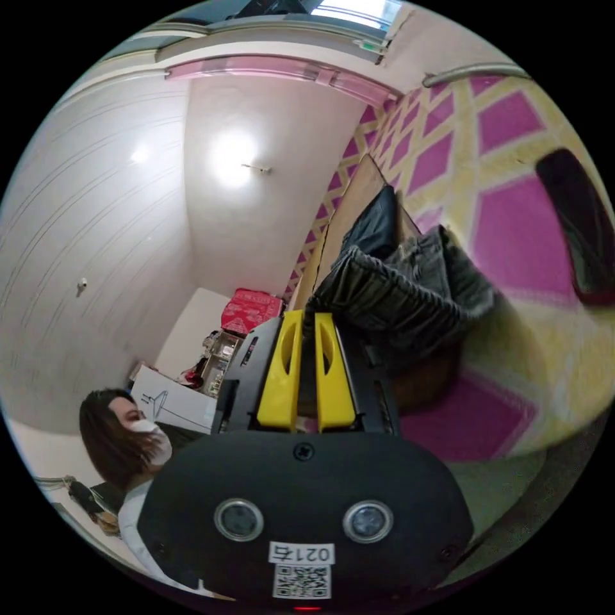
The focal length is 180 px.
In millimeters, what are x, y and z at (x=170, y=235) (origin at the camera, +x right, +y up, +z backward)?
(-2188, 1212, -2233)

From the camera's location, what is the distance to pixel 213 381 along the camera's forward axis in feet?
10.253

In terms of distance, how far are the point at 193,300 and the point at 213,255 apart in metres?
1.334

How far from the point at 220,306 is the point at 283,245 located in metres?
2.218

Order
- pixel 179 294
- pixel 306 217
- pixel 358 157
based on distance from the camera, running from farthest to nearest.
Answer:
pixel 179 294, pixel 306 217, pixel 358 157

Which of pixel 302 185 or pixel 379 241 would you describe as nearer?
pixel 379 241

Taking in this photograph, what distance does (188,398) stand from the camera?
2.405 m

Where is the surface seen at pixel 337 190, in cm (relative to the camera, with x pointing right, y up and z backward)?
(33.0, 142.2, -184.3)

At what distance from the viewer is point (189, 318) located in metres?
3.520

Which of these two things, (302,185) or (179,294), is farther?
(179,294)

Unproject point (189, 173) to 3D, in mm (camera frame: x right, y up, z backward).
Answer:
(-1689, 1951, -1771)

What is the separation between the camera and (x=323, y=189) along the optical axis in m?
1.877

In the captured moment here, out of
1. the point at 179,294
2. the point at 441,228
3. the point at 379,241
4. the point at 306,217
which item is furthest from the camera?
the point at 179,294

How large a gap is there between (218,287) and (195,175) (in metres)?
2.454

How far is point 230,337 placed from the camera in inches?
140.11

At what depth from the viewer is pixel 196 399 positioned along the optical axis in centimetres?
245.8

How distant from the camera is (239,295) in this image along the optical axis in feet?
11.942

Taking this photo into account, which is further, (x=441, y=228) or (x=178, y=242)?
(x=178, y=242)

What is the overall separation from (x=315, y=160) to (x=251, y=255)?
6.058 feet

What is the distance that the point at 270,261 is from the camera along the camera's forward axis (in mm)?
2987

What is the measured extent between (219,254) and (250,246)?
2.353ft

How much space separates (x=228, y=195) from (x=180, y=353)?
122.69 inches

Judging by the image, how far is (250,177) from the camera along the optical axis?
72.66 inches
